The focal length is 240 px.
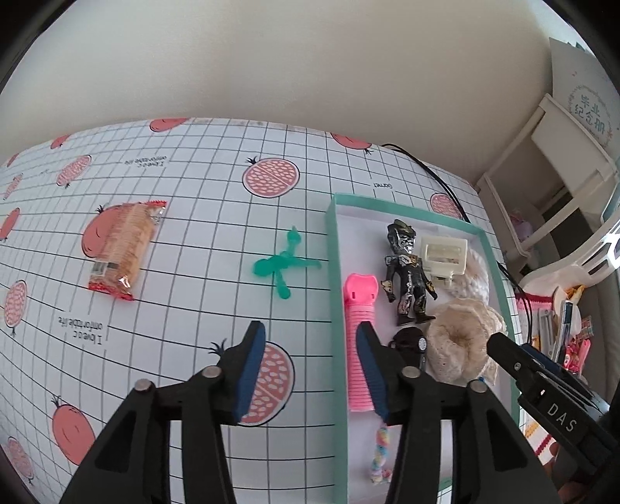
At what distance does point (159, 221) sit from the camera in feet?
0.648

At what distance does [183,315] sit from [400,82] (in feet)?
1.475

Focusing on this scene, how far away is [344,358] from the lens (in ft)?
0.518

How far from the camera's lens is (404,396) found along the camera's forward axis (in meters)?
0.063

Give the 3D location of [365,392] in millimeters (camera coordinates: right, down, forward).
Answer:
(40, 90, 150)

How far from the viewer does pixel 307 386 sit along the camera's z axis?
168 millimetres

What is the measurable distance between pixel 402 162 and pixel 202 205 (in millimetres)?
299

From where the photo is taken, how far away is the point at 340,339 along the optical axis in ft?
0.555

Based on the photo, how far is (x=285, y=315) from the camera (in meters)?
0.190

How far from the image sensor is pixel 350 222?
0.242 meters

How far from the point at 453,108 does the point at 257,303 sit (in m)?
0.467

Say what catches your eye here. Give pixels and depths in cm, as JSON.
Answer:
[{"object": "teal-rimmed tray", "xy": [334, 271], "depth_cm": 19.8}, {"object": "pink hair roller", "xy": [359, 310], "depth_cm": 17.5}, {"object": "snack packet", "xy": [124, 248], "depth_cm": 15.7}, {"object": "green clip", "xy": [281, 265], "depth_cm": 20.2}]

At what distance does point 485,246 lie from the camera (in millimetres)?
261

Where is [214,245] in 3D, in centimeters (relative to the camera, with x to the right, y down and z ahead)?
(-8.6, -1.9, 20.3)

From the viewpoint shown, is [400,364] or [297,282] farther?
[297,282]

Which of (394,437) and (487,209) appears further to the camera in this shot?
(487,209)

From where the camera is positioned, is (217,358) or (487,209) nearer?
(217,358)

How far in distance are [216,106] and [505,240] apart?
1.985 feet
